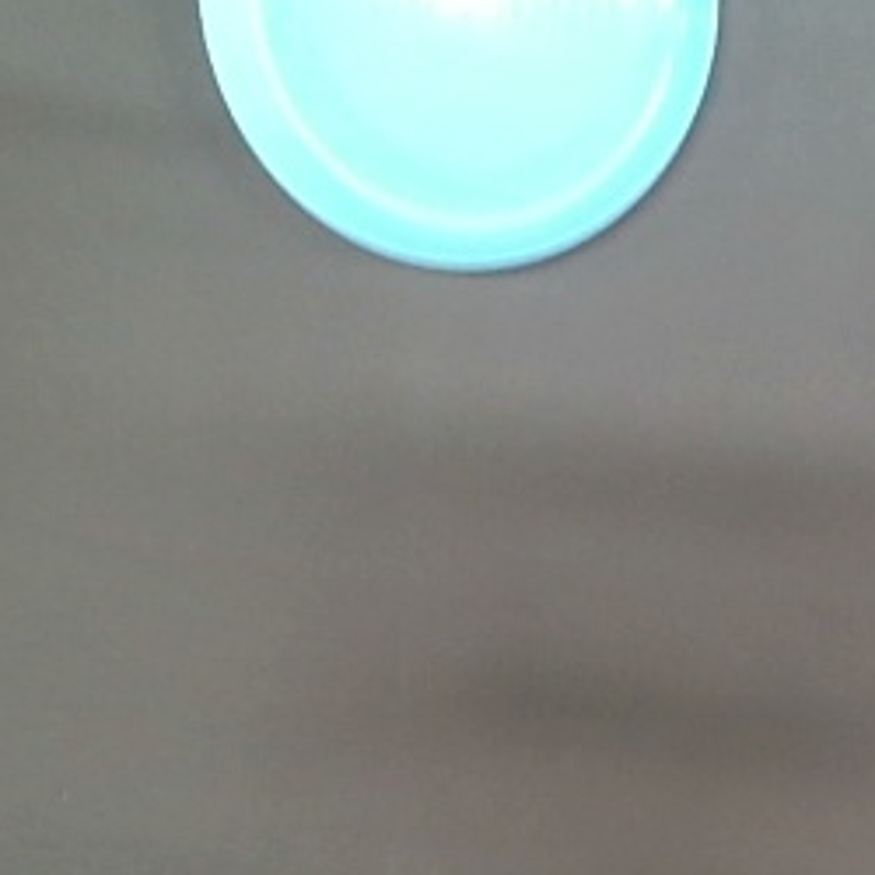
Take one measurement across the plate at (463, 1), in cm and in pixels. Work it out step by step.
True size ≈ 18.4 cm
Edge pixels: (204, 31), (715, 31)
Size in the image = 715 - 204 = 511 px
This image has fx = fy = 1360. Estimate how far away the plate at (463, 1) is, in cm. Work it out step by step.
Depth = focal length * true size / size in the image = 1360 * 18.4 / 511 = 49.0 cm
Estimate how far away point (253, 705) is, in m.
0.59
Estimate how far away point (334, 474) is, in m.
0.55
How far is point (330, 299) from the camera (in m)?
0.53
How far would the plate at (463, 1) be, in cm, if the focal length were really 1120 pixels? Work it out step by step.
Depth = focal length * true size / size in the image = 1120 * 18.4 / 511 = 40.3 cm
